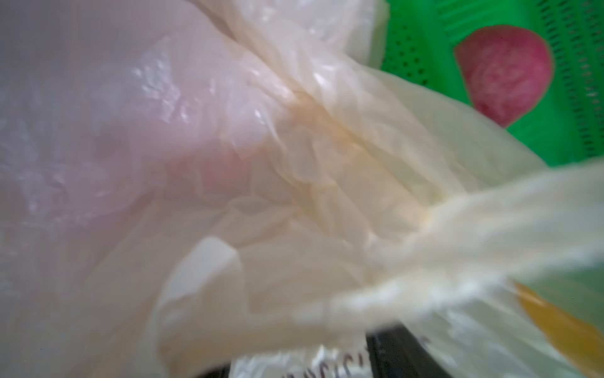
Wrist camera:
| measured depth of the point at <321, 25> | 0.084m |
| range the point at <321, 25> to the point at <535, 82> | 0.174m |
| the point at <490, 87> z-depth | 0.154m |
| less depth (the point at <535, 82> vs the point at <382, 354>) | the point at <382, 354> |
